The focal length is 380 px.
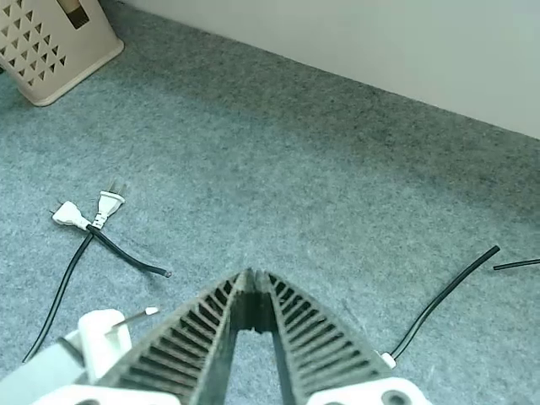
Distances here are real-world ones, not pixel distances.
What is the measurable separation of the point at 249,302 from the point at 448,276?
266 mm

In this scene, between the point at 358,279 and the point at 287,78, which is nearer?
the point at 358,279

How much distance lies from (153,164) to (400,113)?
0.279 metres

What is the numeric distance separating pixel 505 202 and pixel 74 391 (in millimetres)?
384

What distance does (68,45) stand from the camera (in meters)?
0.469

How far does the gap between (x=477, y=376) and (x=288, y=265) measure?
170 mm

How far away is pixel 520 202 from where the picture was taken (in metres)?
0.359

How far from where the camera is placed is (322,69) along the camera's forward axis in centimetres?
47.7

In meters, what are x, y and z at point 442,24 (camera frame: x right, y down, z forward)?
(0.150, -0.166, 0.354)

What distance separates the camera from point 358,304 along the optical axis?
0.322 m

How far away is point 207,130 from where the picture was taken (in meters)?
0.437

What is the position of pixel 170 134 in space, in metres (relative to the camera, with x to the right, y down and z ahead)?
(-0.126, -0.079, 0.438)

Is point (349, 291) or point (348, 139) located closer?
point (349, 291)

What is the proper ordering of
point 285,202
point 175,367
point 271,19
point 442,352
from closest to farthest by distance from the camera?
1. point 175,367
2. point 442,352
3. point 285,202
4. point 271,19

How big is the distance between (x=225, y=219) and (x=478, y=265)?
9.14 inches

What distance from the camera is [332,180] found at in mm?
388

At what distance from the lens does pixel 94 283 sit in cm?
35.2

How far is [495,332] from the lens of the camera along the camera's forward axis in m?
0.304

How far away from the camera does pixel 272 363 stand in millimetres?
305

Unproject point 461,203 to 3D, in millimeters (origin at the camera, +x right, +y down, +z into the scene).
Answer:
(173, 0, 364)

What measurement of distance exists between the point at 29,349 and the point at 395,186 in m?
0.363

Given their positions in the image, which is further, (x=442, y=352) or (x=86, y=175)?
(x=86, y=175)

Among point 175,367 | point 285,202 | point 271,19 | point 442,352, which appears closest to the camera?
point 175,367
